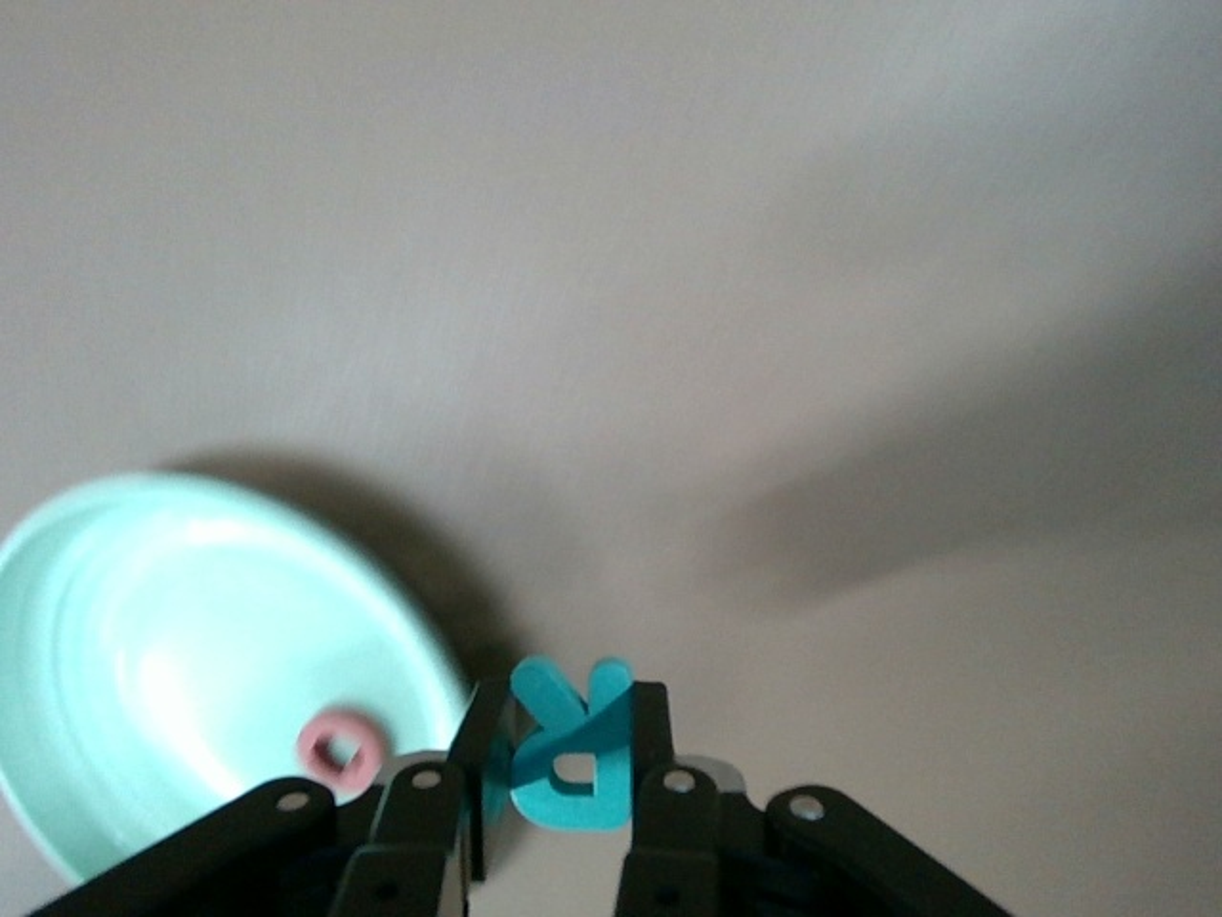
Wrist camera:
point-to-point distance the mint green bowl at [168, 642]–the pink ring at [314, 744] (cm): 6.8
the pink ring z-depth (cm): 26.3
